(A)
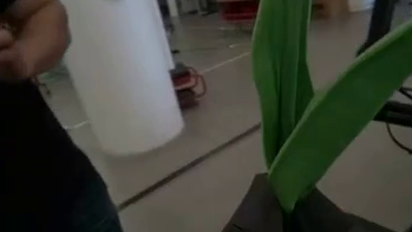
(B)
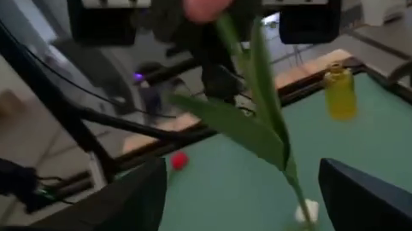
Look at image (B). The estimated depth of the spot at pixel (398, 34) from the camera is 2.4 m.
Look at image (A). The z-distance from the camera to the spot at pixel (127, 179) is 2.6 m.
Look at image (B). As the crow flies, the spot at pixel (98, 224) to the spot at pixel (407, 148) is 0.6 m.
